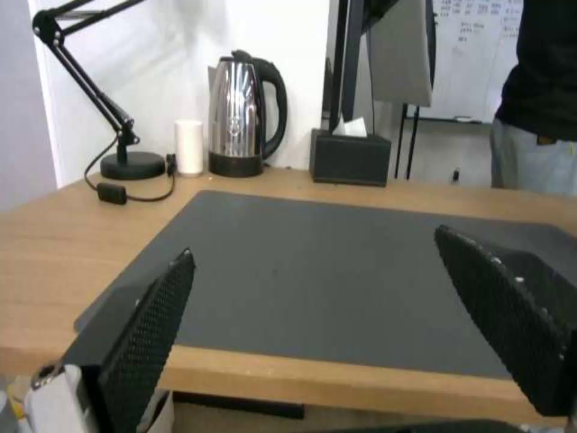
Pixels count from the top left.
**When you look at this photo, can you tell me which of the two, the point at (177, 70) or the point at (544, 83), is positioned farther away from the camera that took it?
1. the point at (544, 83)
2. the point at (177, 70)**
1

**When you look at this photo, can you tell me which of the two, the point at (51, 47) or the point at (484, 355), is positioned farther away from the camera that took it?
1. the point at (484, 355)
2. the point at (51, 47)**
2

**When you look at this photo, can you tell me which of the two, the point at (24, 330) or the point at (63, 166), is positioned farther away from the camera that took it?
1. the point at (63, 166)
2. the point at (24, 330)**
1

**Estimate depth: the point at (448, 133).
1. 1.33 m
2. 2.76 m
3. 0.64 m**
2

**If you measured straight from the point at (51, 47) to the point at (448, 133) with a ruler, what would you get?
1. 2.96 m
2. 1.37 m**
1

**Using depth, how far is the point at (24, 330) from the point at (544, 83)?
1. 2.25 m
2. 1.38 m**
2

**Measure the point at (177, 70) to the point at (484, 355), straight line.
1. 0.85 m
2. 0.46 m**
1

